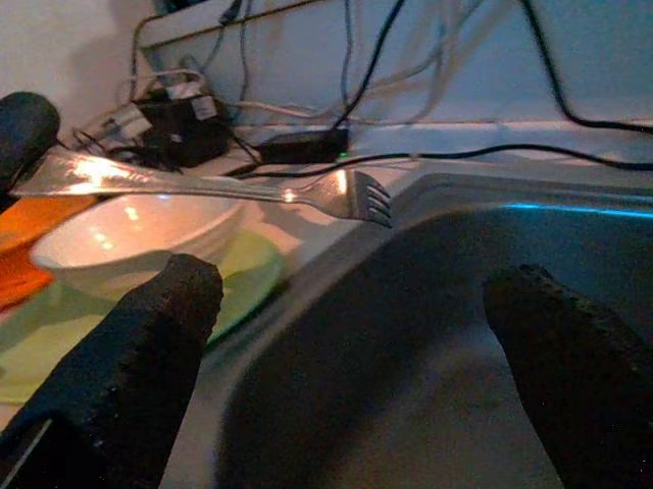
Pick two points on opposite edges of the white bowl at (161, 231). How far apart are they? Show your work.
True span: about 14.3 cm
Endpoints: (50, 271), (242, 203)
Span in pixels = sqrt((242 - 50)^2 + (271 - 203)^2) = 204 px
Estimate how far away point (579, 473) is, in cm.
7.1
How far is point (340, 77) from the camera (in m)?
0.536
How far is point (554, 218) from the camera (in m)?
0.358
